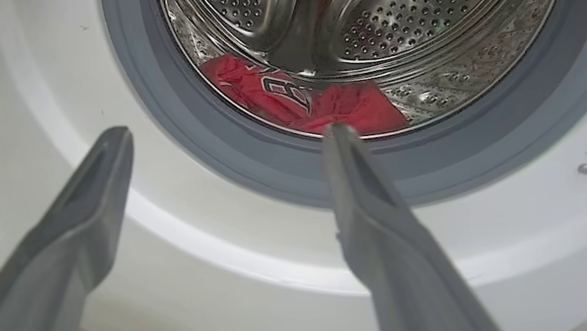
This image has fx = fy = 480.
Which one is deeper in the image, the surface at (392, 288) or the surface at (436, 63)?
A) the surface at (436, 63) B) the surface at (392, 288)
A
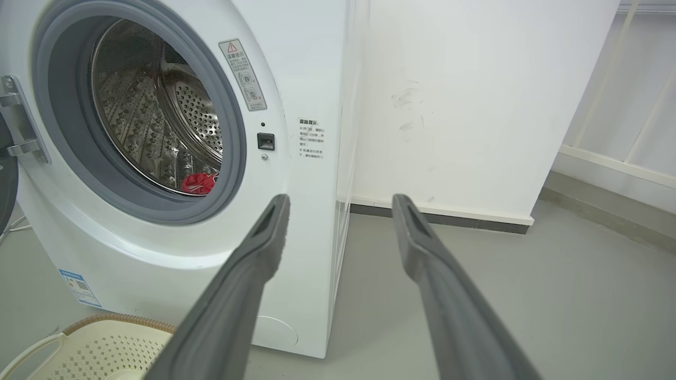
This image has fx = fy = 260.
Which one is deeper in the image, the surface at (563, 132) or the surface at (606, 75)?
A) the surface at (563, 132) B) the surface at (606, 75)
B
